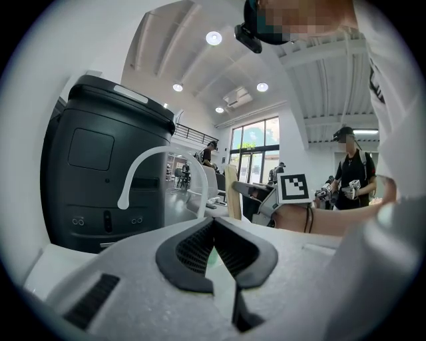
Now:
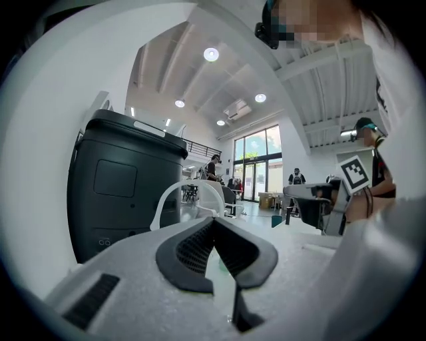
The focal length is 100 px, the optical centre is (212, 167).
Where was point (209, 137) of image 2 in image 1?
[206, 124]
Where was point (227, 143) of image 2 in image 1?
[225, 131]
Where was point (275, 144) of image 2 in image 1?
[273, 136]
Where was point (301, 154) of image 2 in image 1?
[299, 149]
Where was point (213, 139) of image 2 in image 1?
[211, 126]
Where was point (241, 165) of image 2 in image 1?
[238, 155]
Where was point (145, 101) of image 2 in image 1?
[142, 84]
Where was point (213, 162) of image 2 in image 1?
[209, 148]
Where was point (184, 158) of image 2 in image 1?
[171, 133]
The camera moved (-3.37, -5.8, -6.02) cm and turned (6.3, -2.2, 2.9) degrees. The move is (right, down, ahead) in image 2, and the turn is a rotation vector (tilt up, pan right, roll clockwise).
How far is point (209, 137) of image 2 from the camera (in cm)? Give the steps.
Same point in image 1: (206, 124)
Lens distortion: small
Without the rotation = (206, 124) rotated by (-6.3, 2.2, -2.9) degrees = (208, 137)
Parallax in x = 208 − 209 = -1 px, too small to triangulate
Depth by eye ≈ 663.7 cm
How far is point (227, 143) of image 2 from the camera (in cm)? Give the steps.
Same point in image 1: (225, 131)
Lens distortion: small
Without the rotation = (225, 131) rotated by (-6.3, 2.2, -2.9) degrees = (227, 142)
Parallax in y = 142 − 143 = -1 px, too small to triangulate
Depth by eye ≈ 693.5 cm
